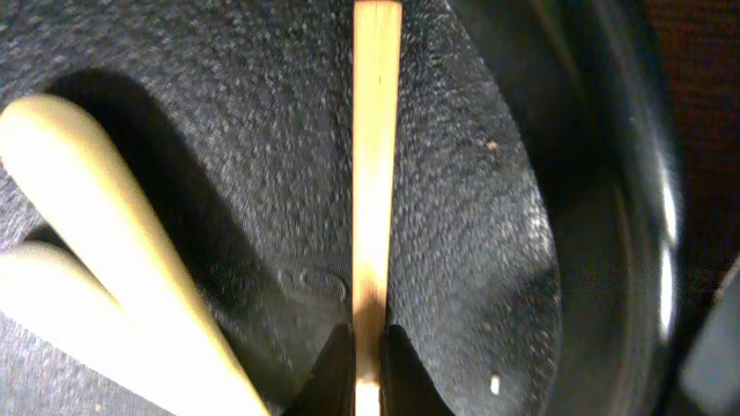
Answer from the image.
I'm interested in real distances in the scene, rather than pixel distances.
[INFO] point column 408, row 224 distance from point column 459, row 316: 3.1 cm
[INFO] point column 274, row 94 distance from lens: 7.1 cm
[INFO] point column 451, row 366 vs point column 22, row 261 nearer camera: Point column 22, row 261
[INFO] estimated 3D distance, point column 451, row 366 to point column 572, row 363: 3.4 cm
